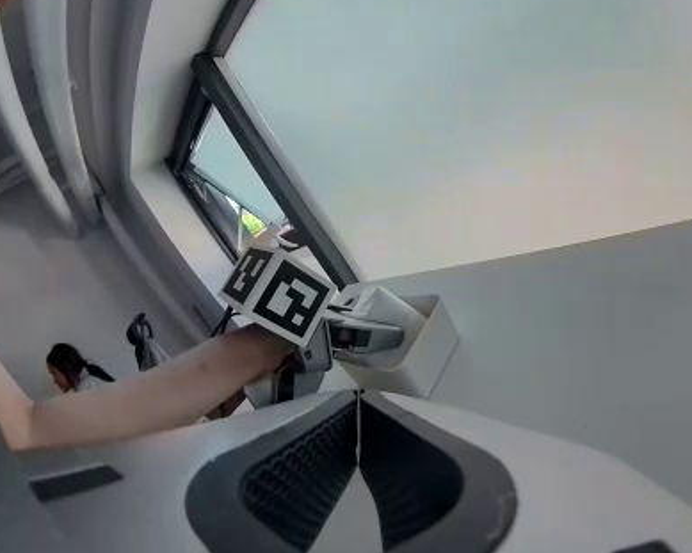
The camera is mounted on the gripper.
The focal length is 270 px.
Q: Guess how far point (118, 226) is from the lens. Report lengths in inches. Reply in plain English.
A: Point (118, 226) appears at a camera distance of 73.2 in.
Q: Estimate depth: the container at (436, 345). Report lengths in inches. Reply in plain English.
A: The container at (436, 345) lies at roughly 12.2 in from the camera.
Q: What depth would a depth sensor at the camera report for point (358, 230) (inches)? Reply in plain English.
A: The camera is separated from point (358, 230) by 43.6 in.
